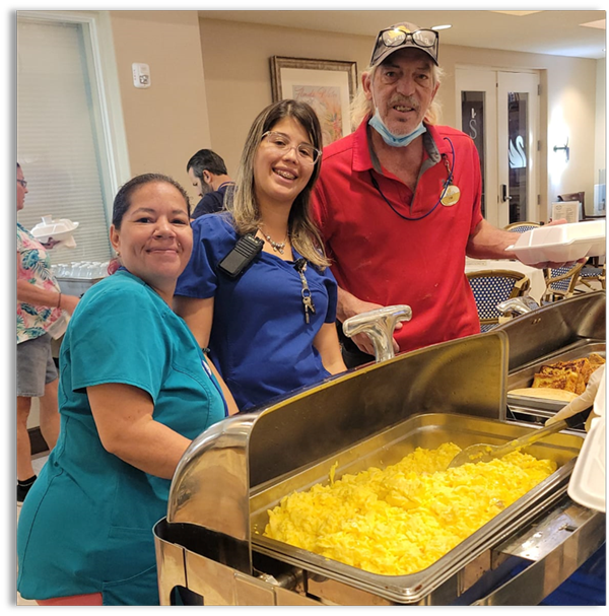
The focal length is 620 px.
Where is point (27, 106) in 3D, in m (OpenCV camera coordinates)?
(-1.80, -1.31, 4.06)

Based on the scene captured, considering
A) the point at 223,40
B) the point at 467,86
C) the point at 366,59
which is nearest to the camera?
the point at 223,40

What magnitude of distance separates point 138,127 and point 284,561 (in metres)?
3.91

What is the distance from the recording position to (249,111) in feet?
19.2

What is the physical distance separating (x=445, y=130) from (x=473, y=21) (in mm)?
5236

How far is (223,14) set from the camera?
17.6 ft

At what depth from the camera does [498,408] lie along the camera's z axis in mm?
1345

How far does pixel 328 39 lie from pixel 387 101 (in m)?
5.08

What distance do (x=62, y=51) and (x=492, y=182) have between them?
636 cm

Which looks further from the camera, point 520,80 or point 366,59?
point 520,80

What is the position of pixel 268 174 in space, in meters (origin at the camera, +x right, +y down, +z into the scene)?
(-0.09, -0.35, 1.63)

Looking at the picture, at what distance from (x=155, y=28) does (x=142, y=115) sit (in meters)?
0.62

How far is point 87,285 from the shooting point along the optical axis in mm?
3977

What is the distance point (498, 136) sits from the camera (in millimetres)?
8820

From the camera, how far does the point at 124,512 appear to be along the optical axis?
3.84ft

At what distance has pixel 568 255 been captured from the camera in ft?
4.71

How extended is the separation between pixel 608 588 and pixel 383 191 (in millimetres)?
1365

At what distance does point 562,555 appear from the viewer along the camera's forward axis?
0.89 metres

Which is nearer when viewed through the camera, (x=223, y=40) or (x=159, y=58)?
(x=159, y=58)

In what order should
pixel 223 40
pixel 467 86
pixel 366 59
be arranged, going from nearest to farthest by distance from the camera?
1. pixel 223 40
2. pixel 366 59
3. pixel 467 86

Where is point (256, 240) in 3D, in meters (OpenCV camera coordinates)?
(-0.12, -0.17, 1.57)

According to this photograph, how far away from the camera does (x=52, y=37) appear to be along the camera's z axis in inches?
163

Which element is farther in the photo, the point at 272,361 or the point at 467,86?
the point at 467,86
